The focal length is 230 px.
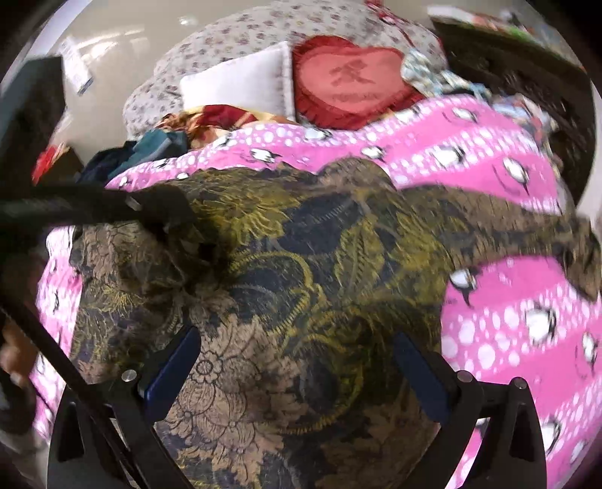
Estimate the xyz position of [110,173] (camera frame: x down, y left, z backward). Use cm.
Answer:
(-25.0, 54.3, -47.4)

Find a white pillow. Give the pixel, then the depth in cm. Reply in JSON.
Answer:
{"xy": [241, 83], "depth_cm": 53.0}

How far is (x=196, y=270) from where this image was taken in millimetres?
190

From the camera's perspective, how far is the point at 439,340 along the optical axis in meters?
0.144

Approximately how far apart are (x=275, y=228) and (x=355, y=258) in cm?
6.9

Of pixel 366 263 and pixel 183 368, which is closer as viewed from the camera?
pixel 183 368

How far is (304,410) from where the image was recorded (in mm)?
132

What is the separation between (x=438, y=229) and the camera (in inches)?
6.58

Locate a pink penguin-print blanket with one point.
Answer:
[519, 331]

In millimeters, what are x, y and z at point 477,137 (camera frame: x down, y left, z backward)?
(-185, -274, -232)

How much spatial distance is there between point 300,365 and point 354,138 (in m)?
0.381

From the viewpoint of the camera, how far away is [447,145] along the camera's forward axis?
0.262m

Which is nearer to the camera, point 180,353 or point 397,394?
point 180,353

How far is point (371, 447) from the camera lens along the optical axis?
4.12 inches

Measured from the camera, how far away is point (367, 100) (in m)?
0.477

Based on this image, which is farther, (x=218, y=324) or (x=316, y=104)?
(x=316, y=104)

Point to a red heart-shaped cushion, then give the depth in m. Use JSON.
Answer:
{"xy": [350, 83], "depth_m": 0.482}

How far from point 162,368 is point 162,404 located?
0.048ft

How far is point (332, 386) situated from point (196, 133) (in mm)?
707

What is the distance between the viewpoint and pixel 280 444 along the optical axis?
12.5cm
